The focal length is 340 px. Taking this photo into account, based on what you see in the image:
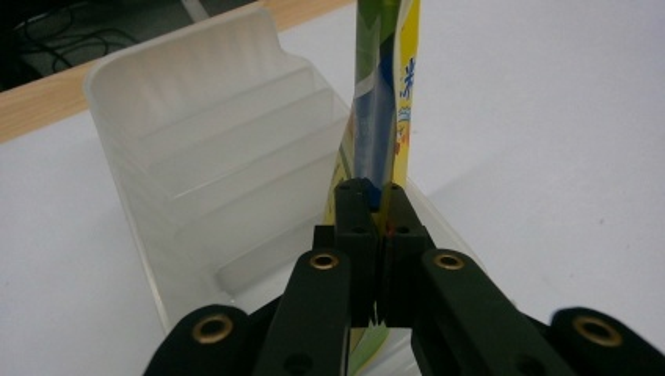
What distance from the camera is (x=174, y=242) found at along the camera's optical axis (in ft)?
0.602

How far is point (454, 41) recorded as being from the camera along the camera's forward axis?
1.157ft

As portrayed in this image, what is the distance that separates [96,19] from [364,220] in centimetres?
184.8

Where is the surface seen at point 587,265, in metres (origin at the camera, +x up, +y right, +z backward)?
(-0.054, 0.177, -0.235)

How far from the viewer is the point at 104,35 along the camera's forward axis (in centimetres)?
139.6

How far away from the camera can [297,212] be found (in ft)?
0.771

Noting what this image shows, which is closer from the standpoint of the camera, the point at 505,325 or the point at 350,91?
the point at 505,325

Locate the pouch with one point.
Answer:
[385, 102]

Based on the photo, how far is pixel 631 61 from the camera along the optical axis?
1.107 ft

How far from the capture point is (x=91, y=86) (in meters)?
0.191

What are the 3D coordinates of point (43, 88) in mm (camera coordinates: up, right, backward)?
(103, -297, -346)

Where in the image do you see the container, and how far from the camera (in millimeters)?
(212, 180), 197 millimeters

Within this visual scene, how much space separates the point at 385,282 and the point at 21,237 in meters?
0.288

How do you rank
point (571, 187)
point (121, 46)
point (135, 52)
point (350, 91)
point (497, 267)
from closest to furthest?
1. point (135, 52)
2. point (497, 267)
3. point (571, 187)
4. point (350, 91)
5. point (121, 46)

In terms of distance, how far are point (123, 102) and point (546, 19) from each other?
0.421 metres

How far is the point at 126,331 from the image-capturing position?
0.701ft

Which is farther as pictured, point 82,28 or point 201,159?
point 82,28

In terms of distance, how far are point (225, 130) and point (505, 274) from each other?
21.0 centimetres

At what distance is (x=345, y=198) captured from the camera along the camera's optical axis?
9.9 cm
